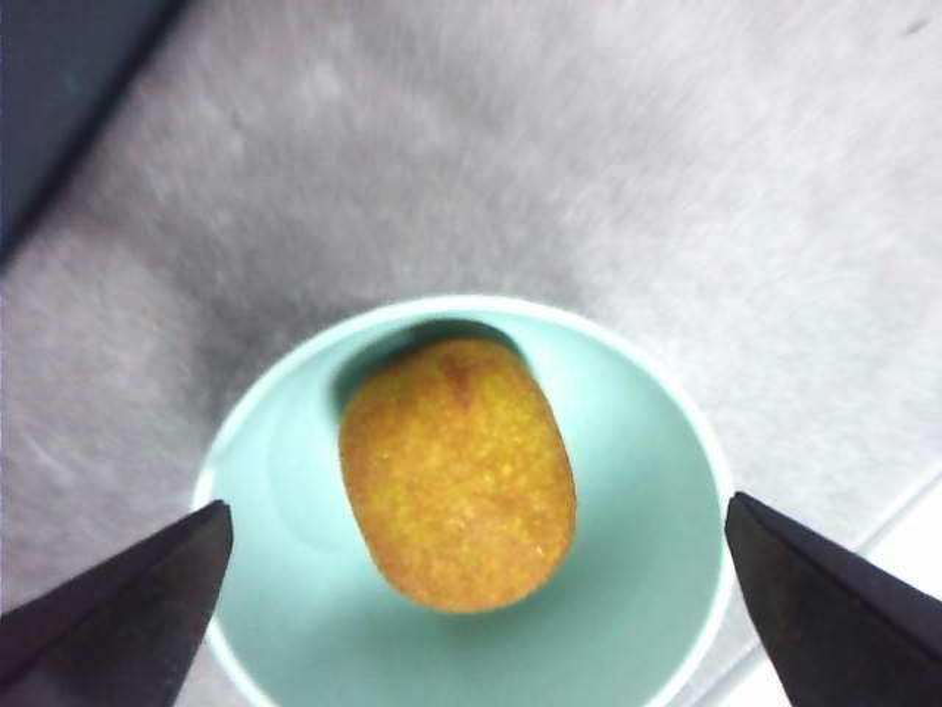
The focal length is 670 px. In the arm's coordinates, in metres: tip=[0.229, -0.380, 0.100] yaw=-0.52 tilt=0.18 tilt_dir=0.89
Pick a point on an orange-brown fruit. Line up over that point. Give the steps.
Orange-brown fruit: at (457, 463)
Spot straight below the gripper: (482, 455)
Error right in the picture ~ -0.006 m
Error up in the picture ~ -0.001 m
Picture right, in the arm's axes = (cos(yaw), sin(yaw)) = (cos(-0.52), sin(-0.52)) = (0.868, -0.497)
Picture up, in the arm's axes = (-sin(yaw), cos(yaw)) = (0.497, 0.868)
Move = error right * picture right + error up * picture up = -0.006 * (0.868, -0.497) + (-0.001) * (0.497, 0.868) = (-0.006, 0.002) m
Goal = tip + move = (0.229, -0.380) + (-0.006, 0.002) = (0.223, -0.378) m
Distance to move = sqrt((-0.006)**2 + 0.002**2) = 0.006 m
Lined up before the move (within 0.02 m)? 0.006 < 0.02, so yes
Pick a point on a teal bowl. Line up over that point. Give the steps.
Teal bowl: at (309, 629)
Spot straight below the gripper: (482, 455)
Error right in the picture ~ -0.046 m
Error up in the picture ~ -0.053 m
Picture right, in the arm's axes = (cos(yaw), sin(yaw)) = (cos(-0.52), sin(-0.52)) = (0.868, -0.497)
Picture up, in the arm's axes = (-sin(yaw), cos(yaw)) = (0.497, 0.868)
Move = error right * picture right + error up * picture up = -0.046 * (0.868, -0.497) + (-0.053) * (0.497, 0.868) = (-0.066, -0.023) m
Goal = tip + move = (0.229, -0.380) + (-0.066, -0.023) = (0.163, -0.403) m
Distance to move = sqrt((-0.066)**2 + (-0.023)**2) = 0.070 m
Lined up before the move (within 0.02 m)? 0.070 >= 0.02, so no
